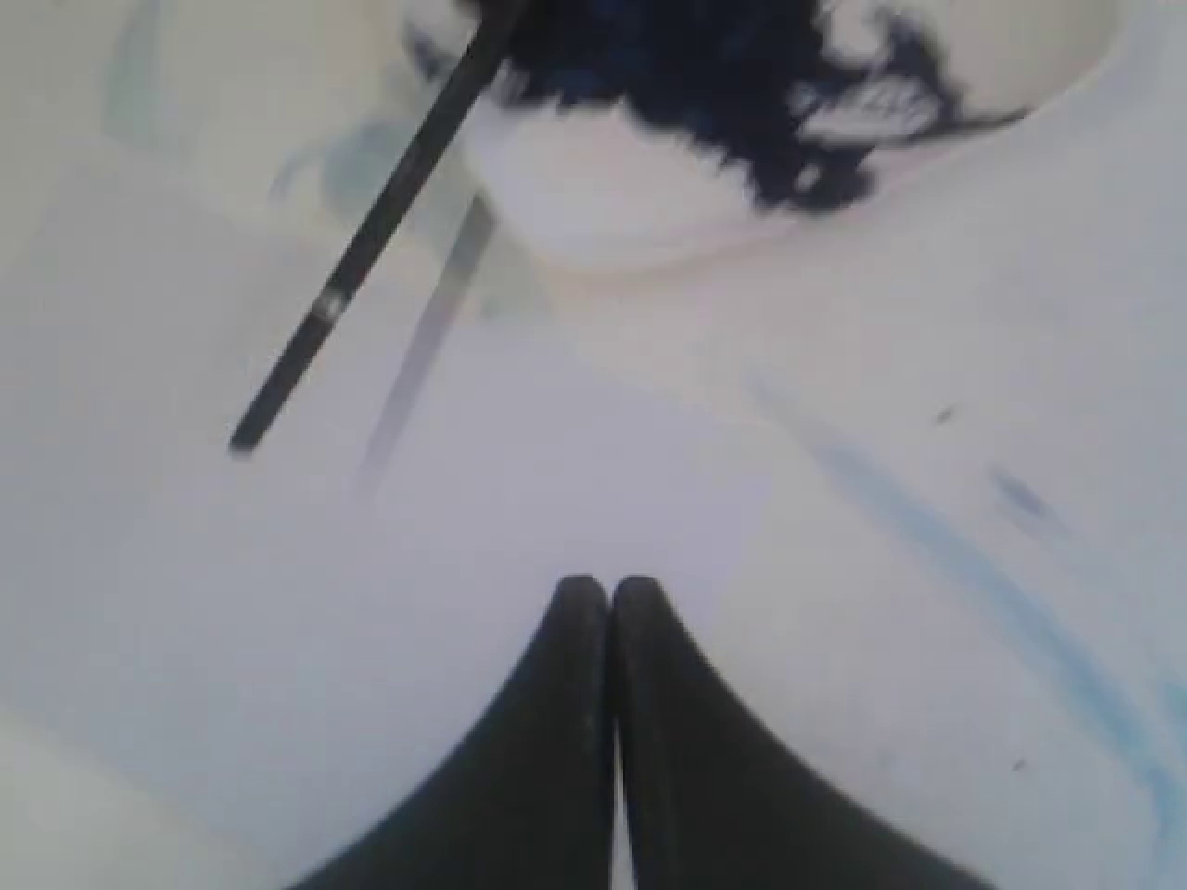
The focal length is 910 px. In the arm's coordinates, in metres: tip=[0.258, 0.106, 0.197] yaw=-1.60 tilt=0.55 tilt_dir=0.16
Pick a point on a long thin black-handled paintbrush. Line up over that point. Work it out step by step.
Long thin black-handled paintbrush: pixel (479, 63)
Going straight down, the gripper lands at: (645, 609)
Offset right in the picture ≈ -0.064 m
Offset up in the picture ≈ 0.198 m
Picture right, in the arm's axes = (cos(yaw), sin(yaw)) = (cos(-1.60), sin(-1.60)) = (-0.029, -1.000)
Picture up, in the arm's axes = (-sin(yaw), cos(yaw)) = (1.000, -0.029)
Move = offset right × picture right + offset up × picture up = -0.064 × (-0.029, -1.000) + 0.198 × (1.000, -0.029) = (0.200, 0.058) m
New position = tip + move = (0.258, 0.106) + (0.200, 0.058) = (0.458, 0.164) m
Length of the move = √(0.200² + 0.058²) = 0.208 m
Already lined up (within 0.02 m)? 0.208 ≥ 0.02, so no
